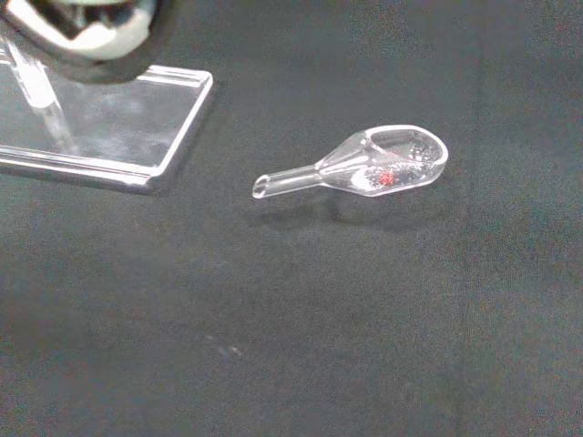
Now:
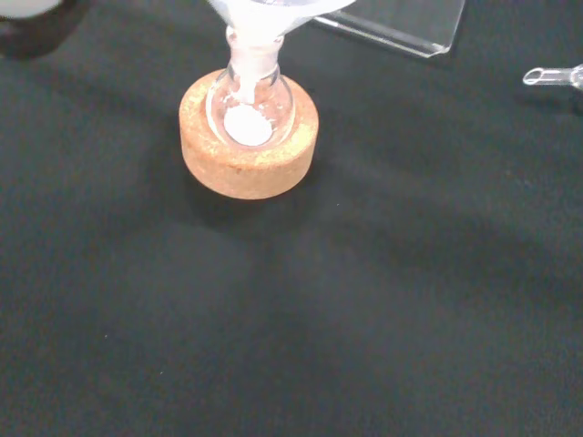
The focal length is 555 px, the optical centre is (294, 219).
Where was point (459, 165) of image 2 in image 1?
[141, 340]
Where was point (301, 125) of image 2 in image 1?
out of view
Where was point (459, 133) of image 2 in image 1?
[154, 289]
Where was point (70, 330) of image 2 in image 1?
out of view
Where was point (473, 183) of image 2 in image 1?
[153, 366]
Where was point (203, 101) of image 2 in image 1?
out of view
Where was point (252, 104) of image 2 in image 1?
out of view
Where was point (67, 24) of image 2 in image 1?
out of view
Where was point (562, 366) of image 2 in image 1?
out of view
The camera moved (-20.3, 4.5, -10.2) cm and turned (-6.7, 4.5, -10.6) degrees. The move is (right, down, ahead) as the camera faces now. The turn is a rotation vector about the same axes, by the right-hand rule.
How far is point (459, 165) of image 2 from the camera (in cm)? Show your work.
Match in image 1: (141, 340)
Lens distortion: small
With the camera's turn undone = (141, 340) rotated by (6.7, -4.5, 10.6) degrees = (82, 242)
Disparity in x = 82 − 459 = -377 px
Pixels from centre = 82 − 294 = -212 px
Depth = (focal length × move right − pixels from centre × move ahead) ÷ disparity = (555 × (-20.3) − (-212) × (-10.2)) ÷ (-377) = (-11266.5 − 2162.4) ÷ (-377) = -13428.9 ÷ (-377) = 35.6 cm
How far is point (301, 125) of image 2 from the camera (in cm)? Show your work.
Match in image 1: out of view, so can't triangulate
Estimated depth ≈ 31.6 cm
